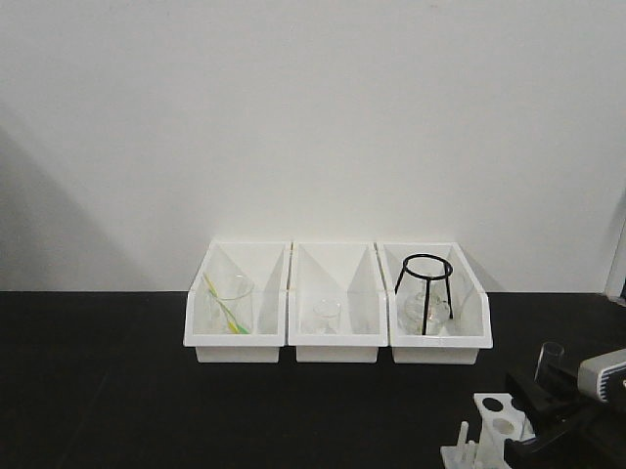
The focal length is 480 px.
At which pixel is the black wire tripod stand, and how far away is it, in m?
(426, 267), 0.920 m
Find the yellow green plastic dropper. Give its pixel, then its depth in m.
(234, 323), 0.846 m
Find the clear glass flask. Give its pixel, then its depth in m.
(413, 295), 0.947 m
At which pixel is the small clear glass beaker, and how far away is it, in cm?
(326, 312), 88.4 cm
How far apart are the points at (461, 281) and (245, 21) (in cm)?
57.0
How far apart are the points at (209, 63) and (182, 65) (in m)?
0.046
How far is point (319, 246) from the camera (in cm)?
91.7
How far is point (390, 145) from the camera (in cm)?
84.2
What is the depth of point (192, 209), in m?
0.893
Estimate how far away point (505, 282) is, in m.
0.963
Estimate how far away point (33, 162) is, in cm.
85.8
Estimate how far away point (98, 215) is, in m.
0.908
